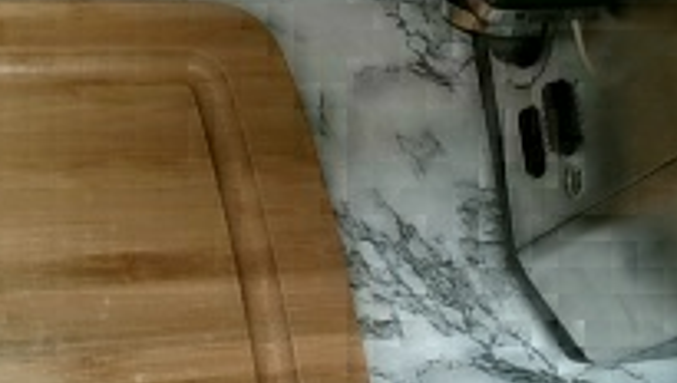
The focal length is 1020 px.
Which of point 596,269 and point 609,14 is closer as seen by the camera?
point 609,14

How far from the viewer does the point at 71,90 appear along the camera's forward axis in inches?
9.59

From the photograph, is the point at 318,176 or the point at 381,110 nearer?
the point at 318,176

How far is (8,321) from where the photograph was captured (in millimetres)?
226

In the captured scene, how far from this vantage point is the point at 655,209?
193 millimetres

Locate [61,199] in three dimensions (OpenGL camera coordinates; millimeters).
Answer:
(-64, -2, -236)

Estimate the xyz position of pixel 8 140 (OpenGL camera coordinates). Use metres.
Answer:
(-0.077, 0.012, -0.237)

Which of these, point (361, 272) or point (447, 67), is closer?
point (361, 272)

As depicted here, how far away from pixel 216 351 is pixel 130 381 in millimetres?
20

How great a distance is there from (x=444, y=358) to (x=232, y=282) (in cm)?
6.0

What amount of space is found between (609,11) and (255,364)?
110 mm

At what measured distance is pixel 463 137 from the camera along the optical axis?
0.28m

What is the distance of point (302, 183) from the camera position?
25.0 centimetres

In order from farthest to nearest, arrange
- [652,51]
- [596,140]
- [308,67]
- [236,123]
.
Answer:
[308,67], [236,123], [596,140], [652,51]

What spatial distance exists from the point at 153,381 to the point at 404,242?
7.6 centimetres

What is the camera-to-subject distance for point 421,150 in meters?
0.28

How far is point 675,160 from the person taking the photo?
0.601ft

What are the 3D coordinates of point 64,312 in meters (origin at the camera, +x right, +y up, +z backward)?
(-0.061, -0.027, -0.229)

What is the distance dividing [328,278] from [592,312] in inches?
2.39

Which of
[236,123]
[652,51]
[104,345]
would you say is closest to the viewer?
[652,51]

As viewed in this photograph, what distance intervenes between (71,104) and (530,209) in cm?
11.1

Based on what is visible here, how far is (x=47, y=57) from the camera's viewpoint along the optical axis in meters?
0.24

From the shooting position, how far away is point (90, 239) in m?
0.23
